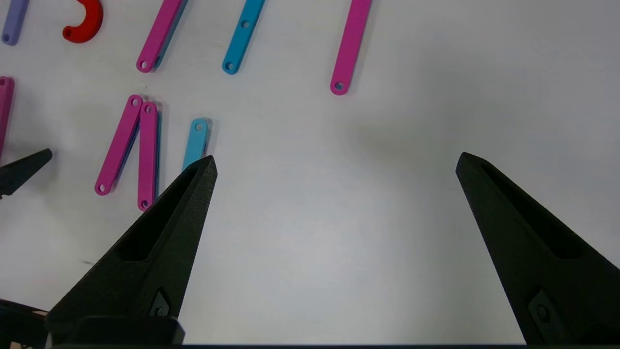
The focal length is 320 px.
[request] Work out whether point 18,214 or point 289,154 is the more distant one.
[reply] Point 18,214.
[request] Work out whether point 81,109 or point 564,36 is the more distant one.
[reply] Point 81,109.
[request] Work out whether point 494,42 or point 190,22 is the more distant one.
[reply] Point 190,22.
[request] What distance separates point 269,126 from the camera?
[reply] 355mm.
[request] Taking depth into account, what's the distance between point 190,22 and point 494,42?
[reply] 339mm.
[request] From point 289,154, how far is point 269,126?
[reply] 40mm.
